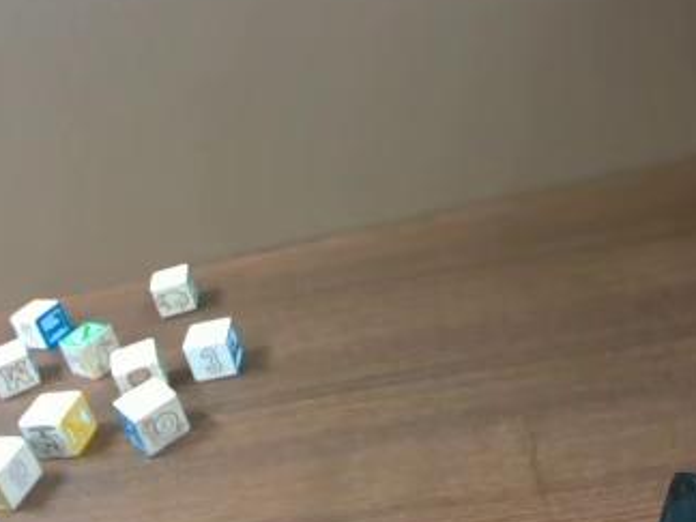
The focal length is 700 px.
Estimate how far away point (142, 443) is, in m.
0.406
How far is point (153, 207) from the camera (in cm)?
62.7
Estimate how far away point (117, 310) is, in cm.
60.1
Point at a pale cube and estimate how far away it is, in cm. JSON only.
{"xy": [147, 404], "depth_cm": 40.7}
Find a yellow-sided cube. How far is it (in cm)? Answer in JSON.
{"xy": [56, 422], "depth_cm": 41.6}
